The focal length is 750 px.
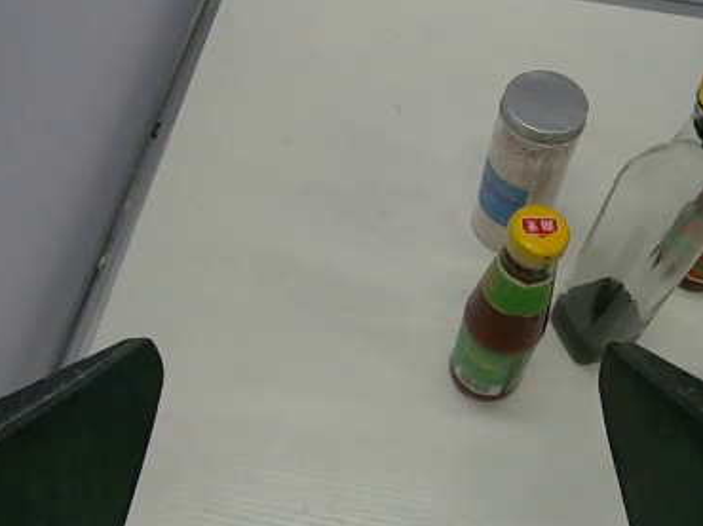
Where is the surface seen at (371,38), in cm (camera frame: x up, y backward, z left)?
(21.7, -72.1, -2.0)

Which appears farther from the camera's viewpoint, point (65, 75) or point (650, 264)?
point (65, 75)

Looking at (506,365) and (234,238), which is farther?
(234,238)

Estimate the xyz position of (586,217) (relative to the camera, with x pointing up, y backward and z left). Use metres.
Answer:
(0.038, -0.610, -0.197)

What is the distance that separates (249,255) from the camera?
591 millimetres

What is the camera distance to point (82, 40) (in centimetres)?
56.8

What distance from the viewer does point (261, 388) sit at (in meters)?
0.53

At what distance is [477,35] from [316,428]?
424 millimetres

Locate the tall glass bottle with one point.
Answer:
(645, 228)

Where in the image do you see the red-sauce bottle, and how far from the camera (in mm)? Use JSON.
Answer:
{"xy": [510, 302], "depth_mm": 413}

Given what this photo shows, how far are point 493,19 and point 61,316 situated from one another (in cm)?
48.6

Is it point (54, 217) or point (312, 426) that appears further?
point (54, 217)

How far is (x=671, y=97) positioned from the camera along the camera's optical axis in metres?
0.68

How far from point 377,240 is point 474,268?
81 mm

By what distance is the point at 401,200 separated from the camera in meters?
0.62

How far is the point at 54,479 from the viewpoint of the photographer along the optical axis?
0.352ft

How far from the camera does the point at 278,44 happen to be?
71.6 centimetres

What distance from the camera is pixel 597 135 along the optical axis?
2.155 ft

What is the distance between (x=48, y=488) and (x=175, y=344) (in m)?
0.46
